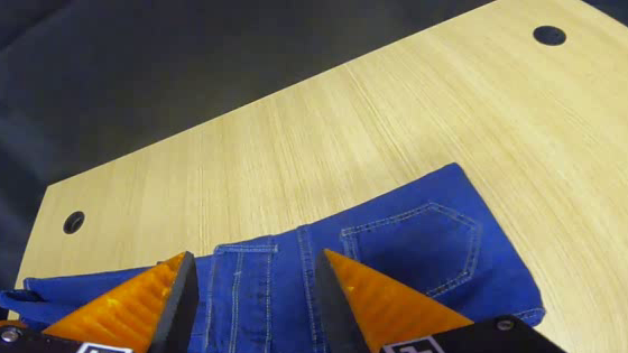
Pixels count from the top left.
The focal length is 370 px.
Estimate the real-world distance between the jeans at 409,256 and the table at 477,121. Reply in plain English.
=> 20.8 cm
Range to the jeans at 409,256? Reply in plain English.
=> The camera is 31.5 cm from the jeans at 409,256.
Which of the two, point 538,146 or point 536,59, is further from the camera? Reply in plain English.
=> I'd go with point 536,59.
Point 267,94 to point 439,33, how far? Reply in plain English.
=> I'd say 32.0 cm.
Camera distance of point 439,33? Reply in plain English.
=> Approximately 54.1 cm.
depth from camera for the table at 477,121
Reply in plain English.
=> Somewhere near 40.4 cm.
How far does point 414,222 lie from the point of view of this shot? Reply in plain English.
=> Maybe 33.9 cm.
Which lies at the greater depth: point 100,8 or point 288,70? Reply in plain English.
=> Point 288,70, it's more distant.
